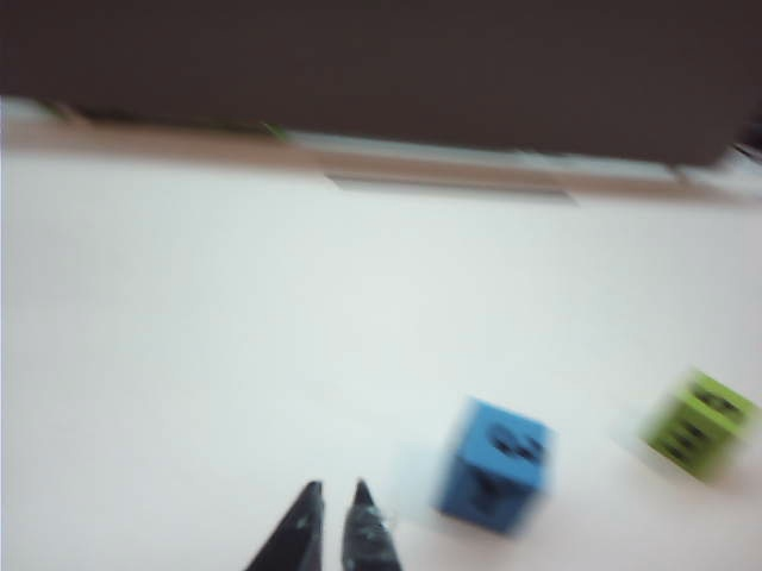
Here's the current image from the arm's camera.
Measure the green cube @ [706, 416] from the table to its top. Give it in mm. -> 55 millimeters.
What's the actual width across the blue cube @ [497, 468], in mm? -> 49 millimeters.
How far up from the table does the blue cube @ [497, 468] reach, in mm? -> 55 millimeters.
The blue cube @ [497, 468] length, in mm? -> 69 millimeters.
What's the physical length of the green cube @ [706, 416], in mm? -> 68 millimeters.
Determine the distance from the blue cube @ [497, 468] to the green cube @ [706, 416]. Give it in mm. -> 183 millimeters.
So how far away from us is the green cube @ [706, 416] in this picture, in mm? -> 386 millimeters.
